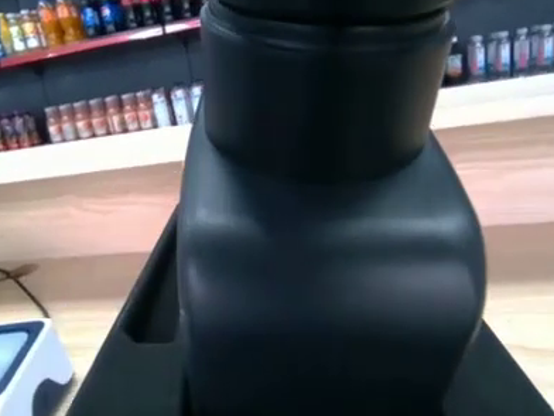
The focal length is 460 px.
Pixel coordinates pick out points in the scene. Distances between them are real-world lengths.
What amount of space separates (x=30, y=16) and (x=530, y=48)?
2087mm

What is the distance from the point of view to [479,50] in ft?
6.111

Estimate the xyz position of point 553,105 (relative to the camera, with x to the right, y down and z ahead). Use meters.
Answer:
(0.246, -0.091, 0.428)

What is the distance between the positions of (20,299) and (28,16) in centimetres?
187.8

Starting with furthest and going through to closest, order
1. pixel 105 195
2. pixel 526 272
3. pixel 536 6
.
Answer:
1. pixel 536 6
2. pixel 105 195
3. pixel 526 272

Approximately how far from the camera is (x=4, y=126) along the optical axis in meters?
2.145

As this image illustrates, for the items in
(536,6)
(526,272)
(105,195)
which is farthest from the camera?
(536,6)

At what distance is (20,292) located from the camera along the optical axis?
2.062 feet

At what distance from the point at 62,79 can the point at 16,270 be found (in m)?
1.884

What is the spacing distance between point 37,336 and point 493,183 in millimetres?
499

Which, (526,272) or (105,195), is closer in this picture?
(526,272)

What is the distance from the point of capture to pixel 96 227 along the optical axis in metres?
0.661

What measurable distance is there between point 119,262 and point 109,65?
1.867 metres

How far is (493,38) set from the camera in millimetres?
1838

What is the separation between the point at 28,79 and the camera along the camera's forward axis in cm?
229.5

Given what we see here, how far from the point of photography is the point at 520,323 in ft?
1.398

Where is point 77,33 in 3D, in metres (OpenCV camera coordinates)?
(-0.905, -0.788, 2.052)

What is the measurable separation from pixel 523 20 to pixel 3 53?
226.9 cm

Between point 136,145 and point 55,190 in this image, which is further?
point 55,190

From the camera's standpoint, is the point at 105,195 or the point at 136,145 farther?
the point at 105,195

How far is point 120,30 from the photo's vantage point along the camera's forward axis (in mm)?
2052

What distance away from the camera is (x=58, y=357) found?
400 millimetres

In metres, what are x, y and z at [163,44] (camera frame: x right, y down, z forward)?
(-0.546, -0.779, 2.197)
